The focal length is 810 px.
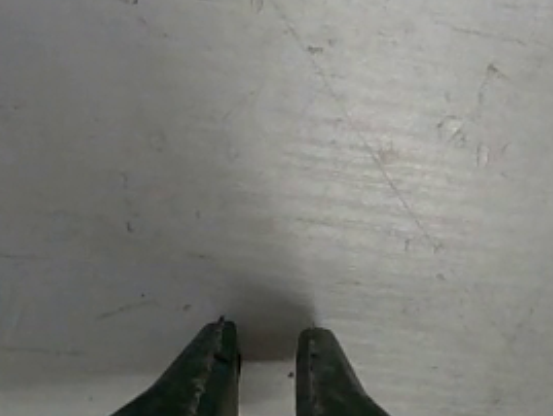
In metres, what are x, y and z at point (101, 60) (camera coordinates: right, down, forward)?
(-0.027, -0.022, 0.125)

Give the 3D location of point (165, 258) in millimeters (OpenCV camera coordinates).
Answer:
(-19, 9, 141)

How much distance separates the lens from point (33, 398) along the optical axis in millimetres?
149

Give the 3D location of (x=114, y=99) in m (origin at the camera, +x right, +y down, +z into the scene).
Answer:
(-0.025, -0.017, 0.128)

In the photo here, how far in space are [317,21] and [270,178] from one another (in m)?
0.027

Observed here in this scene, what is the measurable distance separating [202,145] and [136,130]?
11 millimetres

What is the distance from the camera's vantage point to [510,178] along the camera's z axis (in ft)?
0.473

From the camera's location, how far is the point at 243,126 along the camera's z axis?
0.437 ft

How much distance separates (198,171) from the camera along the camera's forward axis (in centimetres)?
13.5

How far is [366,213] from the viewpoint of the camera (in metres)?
0.143

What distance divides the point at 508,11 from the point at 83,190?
75 millimetres

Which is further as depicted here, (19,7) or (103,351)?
(103,351)

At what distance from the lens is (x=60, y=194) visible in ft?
0.438

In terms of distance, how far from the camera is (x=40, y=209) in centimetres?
13.4

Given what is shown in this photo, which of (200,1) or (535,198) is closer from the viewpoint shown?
(200,1)

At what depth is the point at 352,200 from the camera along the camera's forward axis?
5.57 inches

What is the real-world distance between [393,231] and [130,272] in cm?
4.7

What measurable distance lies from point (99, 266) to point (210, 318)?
2.2 centimetres

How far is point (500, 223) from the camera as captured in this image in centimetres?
14.8

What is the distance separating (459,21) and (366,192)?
3.2cm
